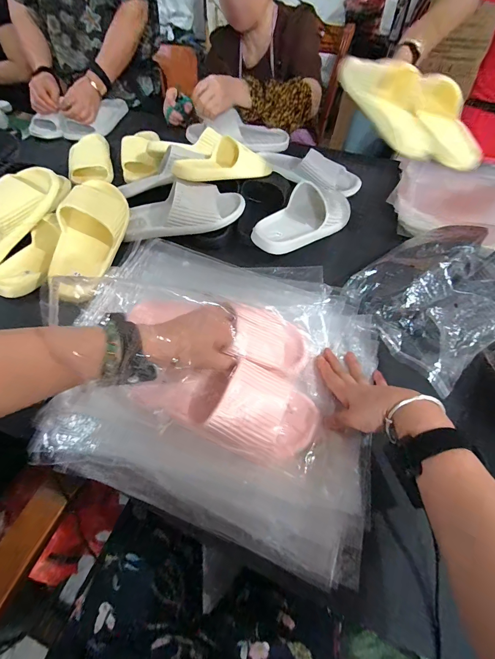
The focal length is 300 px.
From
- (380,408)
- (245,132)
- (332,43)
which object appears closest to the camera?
(380,408)

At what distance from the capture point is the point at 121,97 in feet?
3.166

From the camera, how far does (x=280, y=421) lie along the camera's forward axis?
0.365 metres

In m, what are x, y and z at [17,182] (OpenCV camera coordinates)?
(-0.397, -0.255, 0.519)

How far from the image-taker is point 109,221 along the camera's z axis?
1.837ft

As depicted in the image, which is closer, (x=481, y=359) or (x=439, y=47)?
(x=481, y=359)

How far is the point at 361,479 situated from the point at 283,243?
426 mm

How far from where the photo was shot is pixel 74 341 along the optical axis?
11.20 inches

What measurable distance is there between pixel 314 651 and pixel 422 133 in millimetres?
812

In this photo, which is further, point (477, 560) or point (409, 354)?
point (409, 354)

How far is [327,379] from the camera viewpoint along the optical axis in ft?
1.423

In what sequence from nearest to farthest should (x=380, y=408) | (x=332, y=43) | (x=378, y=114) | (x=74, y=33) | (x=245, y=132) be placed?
(x=380, y=408), (x=378, y=114), (x=245, y=132), (x=74, y=33), (x=332, y=43)

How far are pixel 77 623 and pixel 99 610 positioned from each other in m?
0.037

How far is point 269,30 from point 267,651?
1418 mm

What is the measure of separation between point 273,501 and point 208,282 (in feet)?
1.137

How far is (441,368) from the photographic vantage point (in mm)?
412

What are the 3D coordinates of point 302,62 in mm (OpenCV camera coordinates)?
(163, -798, 896)

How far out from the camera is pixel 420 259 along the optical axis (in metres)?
0.494

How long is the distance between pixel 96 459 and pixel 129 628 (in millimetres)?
241

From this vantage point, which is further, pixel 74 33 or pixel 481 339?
pixel 74 33

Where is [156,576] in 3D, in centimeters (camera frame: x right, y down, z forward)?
(-13.3, 35.8, 43.5)

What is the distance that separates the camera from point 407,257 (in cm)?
50.2

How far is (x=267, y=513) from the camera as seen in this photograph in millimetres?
343
